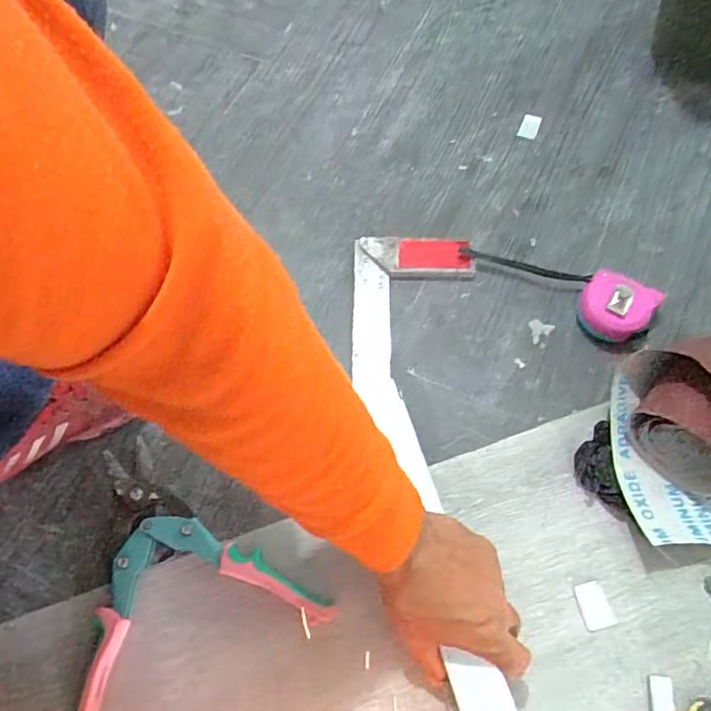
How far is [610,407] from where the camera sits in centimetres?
51.6

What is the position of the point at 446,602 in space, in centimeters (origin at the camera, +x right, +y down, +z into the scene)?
(6.1, 16.4, 38.3)

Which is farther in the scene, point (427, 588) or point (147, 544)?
point (147, 544)

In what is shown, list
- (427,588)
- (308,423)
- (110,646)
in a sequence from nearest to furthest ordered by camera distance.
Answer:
(308,423)
(427,588)
(110,646)

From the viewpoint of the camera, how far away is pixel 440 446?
0.526 m

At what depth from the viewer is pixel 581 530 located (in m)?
0.493

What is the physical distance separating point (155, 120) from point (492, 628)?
0.356 m

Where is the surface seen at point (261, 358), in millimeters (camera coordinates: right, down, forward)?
(-37, 1, 226)

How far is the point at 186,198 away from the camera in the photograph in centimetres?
19.0

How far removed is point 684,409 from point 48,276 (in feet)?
1.554

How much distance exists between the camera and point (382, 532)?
33.7 centimetres

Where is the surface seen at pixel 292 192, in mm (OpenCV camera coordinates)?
(-68, -178, 628)

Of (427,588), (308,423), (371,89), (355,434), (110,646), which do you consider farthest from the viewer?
(371,89)

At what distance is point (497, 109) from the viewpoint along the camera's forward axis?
26.37 inches

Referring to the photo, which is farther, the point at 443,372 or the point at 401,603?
the point at 443,372

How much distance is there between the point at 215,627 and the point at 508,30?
0.740 m

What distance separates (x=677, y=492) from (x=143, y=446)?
0.467 metres

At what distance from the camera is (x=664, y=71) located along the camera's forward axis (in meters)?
0.697

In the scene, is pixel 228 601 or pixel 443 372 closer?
pixel 228 601

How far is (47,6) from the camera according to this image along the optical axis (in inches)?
6.55

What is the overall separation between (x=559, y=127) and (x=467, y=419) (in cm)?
36.5

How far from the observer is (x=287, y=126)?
665mm

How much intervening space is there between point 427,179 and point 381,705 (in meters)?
0.505
